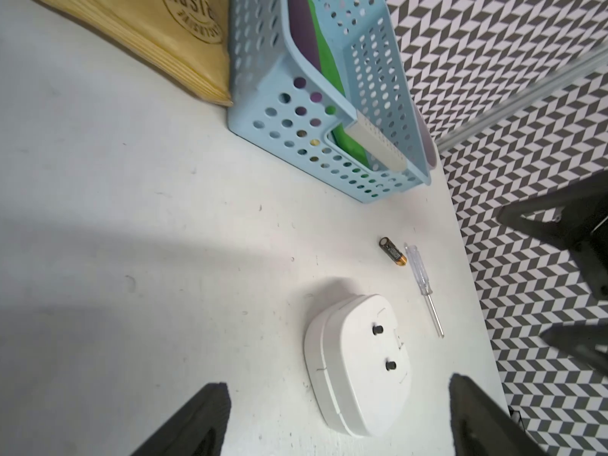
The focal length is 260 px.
- Can you tell how far the alarm at pixel 357,363 is from the camera? Use a full sentence.
- The alarm at pixel 357,363 sits 185mm from the camera.
- Let me check the distance from the alarm at pixel 357,363 to the battery at pixel 391,251. Use a full sentence.
- Measured point to point, the alarm at pixel 357,363 and the battery at pixel 391,251 are 193mm apart.
- Which is closer: the spot at 70,247, the battery at pixel 391,251? Use a full sentence.
- Of the spot at 70,247 and the battery at pixel 391,251, the lower depth value goes to the spot at 70,247.
- Work out how far the spot at 323,117 is from the camera's viewpoint. Use a full sentence.
- Relative to the camera, the spot at 323,117 sits at a depth of 191mm.
- Next: the spot at 501,99 or the spot at 70,185, which is closer to the camera? Use a full sentence.
- Of the spot at 501,99 and the spot at 70,185, nearest the camera position is the spot at 70,185.
- distance camera the spot at 106,324
Use a full sentence.
- The z-distance from the camera to the spot at 106,324 is 121mm.
- Tell me which of the spot at 14,319 and the spot at 21,121 sits nearer to the lens. Use a full sentence.
- The spot at 14,319 and the spot at 21,121 differ in depth, and the closer of them is the spot at 14,319.
